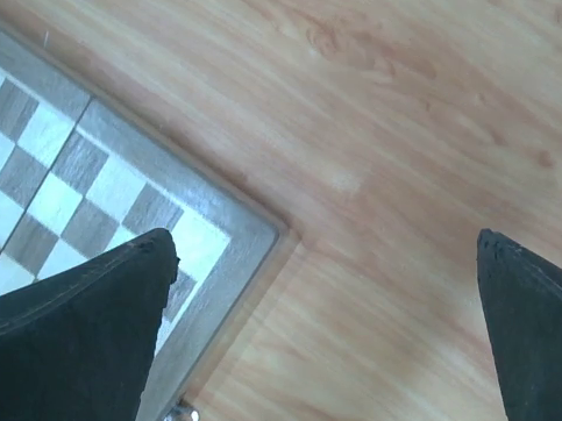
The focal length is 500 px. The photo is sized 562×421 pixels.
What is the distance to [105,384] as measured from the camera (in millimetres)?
113

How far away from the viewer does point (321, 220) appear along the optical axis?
308 millimetres

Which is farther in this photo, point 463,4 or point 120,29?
point 120,29

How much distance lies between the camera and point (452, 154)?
284mm

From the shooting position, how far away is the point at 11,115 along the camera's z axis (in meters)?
0.333

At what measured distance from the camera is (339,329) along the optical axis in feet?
1.015

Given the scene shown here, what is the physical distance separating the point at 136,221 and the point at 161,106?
0.077m

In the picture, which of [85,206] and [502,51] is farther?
[85,206]

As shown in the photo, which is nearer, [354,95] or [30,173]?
[354,95]

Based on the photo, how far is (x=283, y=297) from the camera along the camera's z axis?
31.8 cm

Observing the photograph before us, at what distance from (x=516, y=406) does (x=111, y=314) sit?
0.093 m

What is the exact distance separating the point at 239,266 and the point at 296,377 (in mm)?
82

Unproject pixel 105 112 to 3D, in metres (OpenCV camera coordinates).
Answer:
(-0.106, -0.060, 0.315)

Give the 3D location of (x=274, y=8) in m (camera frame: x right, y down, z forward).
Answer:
(-0.004, -0.126, 0.308)

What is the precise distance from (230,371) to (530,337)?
257 millimetres

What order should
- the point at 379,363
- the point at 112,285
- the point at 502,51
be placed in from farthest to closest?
1. the point at 379,363
2. the point at 502,51
3. the point at 112,285

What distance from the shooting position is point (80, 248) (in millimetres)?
325

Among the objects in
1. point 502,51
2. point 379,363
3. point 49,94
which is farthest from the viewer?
point 49,94

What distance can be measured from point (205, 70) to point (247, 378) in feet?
0.651

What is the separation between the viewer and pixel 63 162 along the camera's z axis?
0.325 metres

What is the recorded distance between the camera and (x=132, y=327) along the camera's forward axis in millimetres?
126

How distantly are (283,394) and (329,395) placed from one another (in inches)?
1.17

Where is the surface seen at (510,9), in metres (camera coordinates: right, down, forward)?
(0.132, -0.116, 0.269)
